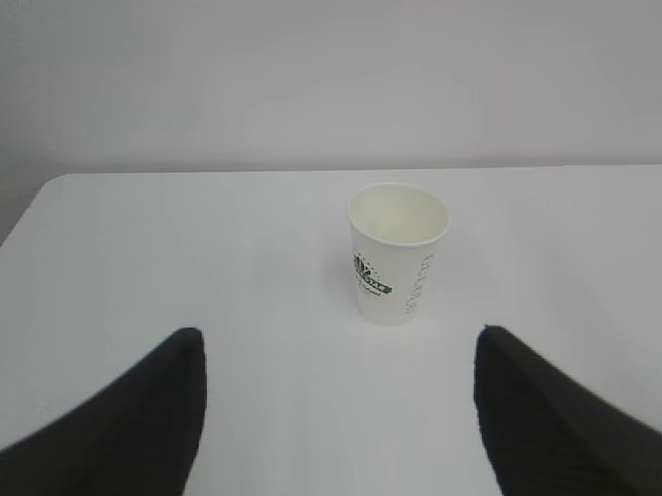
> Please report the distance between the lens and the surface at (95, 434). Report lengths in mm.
About 74 millimeters
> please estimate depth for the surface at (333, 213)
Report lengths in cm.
About 61.4 centimeters
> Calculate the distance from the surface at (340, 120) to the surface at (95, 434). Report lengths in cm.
About 61.3 centimeters
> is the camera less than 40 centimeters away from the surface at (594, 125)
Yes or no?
No
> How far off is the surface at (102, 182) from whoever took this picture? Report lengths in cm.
About 67.4 centimeters
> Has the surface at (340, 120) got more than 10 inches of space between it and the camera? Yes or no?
Yes
